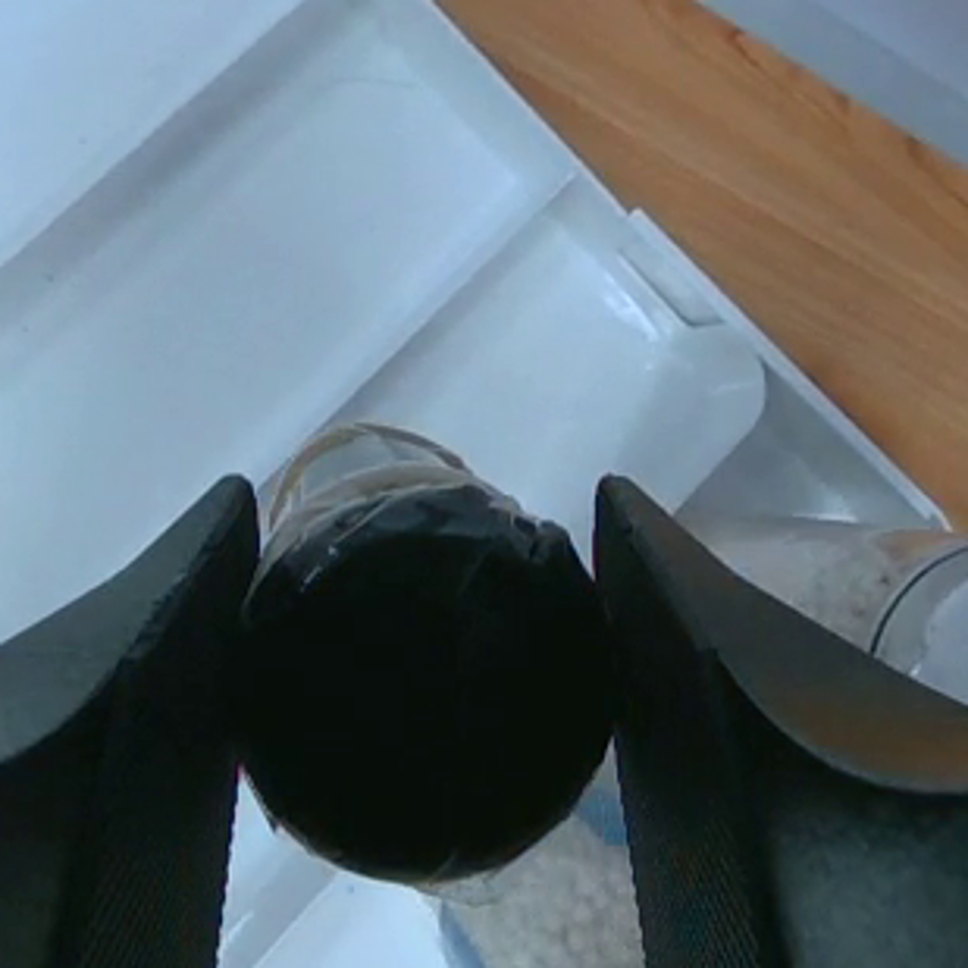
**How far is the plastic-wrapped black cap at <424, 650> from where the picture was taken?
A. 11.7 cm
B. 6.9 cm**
A

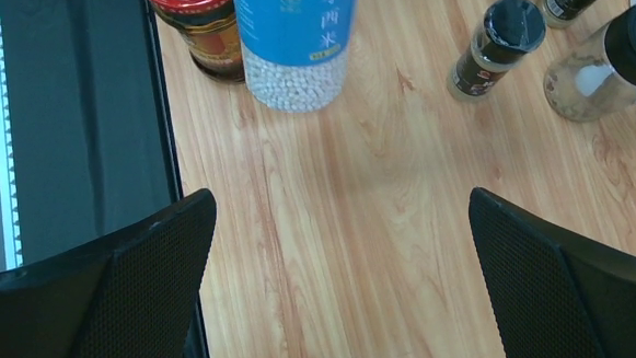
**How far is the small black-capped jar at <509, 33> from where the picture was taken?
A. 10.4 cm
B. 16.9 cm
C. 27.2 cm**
C

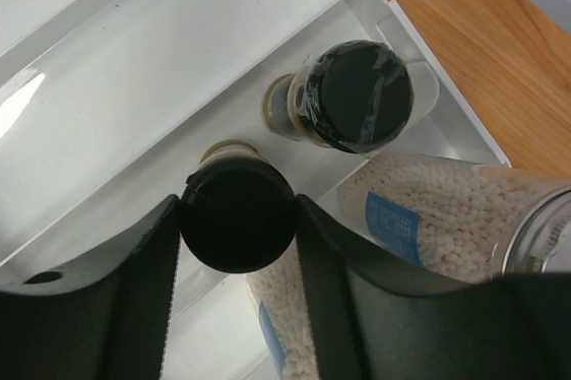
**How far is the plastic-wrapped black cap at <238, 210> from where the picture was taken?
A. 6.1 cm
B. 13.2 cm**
B

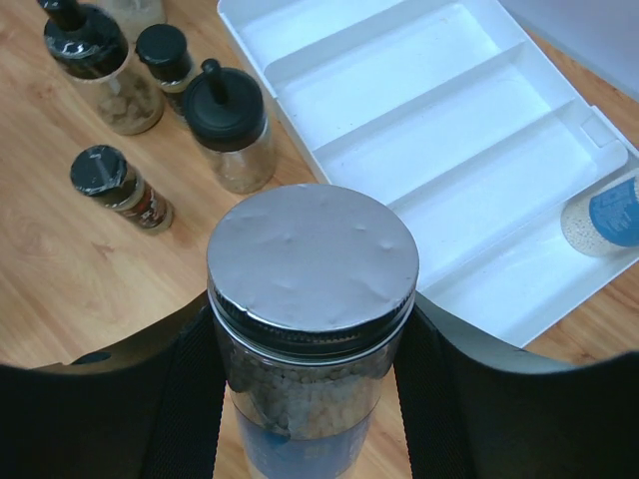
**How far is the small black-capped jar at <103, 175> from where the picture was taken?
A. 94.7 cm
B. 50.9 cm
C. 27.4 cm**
C

